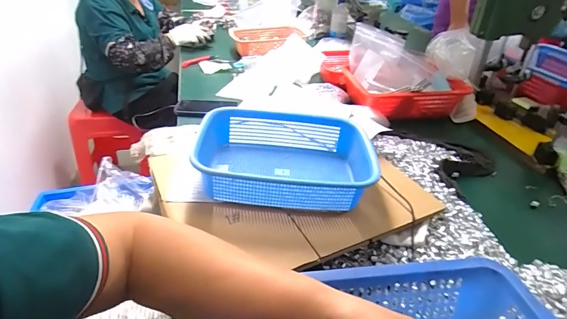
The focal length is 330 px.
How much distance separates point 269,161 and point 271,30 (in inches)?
34.27

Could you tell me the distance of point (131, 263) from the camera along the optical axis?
29.9 centimetres

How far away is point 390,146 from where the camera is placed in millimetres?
752

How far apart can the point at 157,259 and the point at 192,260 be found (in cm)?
3.1

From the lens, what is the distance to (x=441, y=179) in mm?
666

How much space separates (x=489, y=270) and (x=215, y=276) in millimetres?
316

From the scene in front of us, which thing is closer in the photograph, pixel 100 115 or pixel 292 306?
pixel 292 306

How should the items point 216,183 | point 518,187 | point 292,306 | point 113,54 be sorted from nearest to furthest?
point 292,306 → point 216,183 → point 518,187 → point 113,54

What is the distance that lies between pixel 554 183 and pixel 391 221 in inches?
17.73

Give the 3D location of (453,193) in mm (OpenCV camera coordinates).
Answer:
(325, 66, 634)

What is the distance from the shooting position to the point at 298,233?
0.477 m

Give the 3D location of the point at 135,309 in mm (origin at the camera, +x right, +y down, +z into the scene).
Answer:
(-348, 351, 780)

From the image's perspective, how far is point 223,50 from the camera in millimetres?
1322

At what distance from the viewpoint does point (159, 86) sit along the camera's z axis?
1369mm

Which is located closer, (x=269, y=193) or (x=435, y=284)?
(x=435, y=284)

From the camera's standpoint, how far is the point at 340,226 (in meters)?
0.498

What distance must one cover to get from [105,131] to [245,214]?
3.788 ft

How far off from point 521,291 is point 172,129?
0.666 meters

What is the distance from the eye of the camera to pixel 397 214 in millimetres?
520

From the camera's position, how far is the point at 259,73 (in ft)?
3.574

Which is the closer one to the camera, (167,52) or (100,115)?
(167,52)

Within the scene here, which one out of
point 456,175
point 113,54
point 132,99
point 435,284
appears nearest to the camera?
point 435,284

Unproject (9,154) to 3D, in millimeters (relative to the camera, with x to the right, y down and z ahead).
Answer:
(-1351, -25, 1636)
